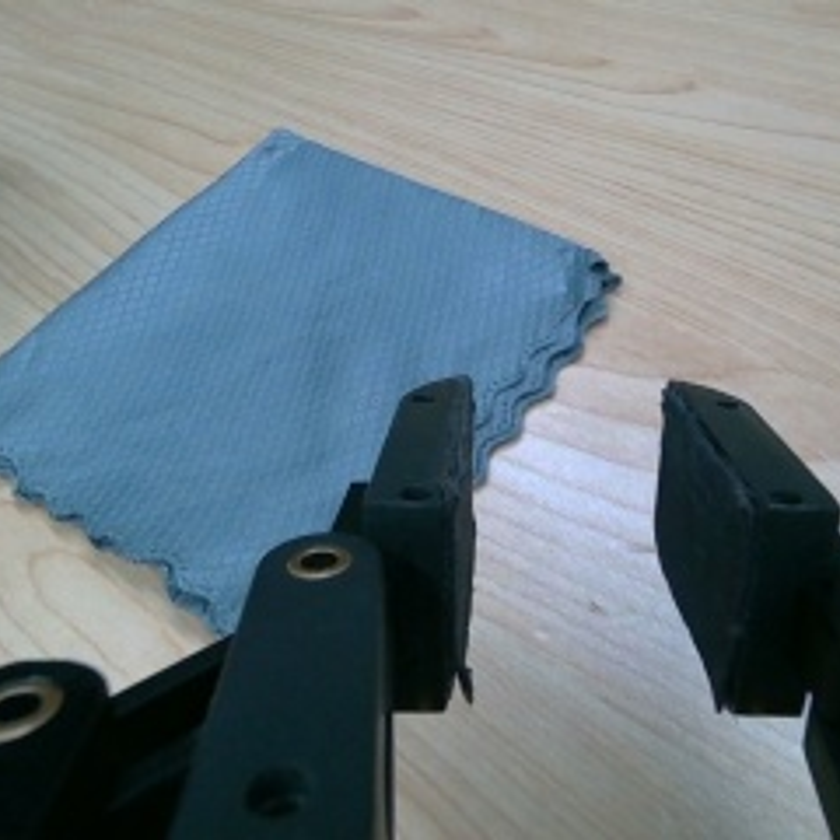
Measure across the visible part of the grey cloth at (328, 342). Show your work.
Actual size ~ 12.6 cm
Endpoints: (88, 535), (492, 211)
Size in pixels = sqrt((492 - 88)**2 + (535 - 211)**2) = 518 px
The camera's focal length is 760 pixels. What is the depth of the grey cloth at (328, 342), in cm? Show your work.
Distance = focal length * actual size / size in pixels = 760 * 12.6 / 518 = 18.5 cm
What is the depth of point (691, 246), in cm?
20.0
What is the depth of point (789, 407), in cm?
16.7
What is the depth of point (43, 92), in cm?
29.1
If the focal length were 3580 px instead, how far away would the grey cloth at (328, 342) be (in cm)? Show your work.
Distance = focal length * actual size / size in pixels = 3580 * 12.6 / 518 = 87.1 cm
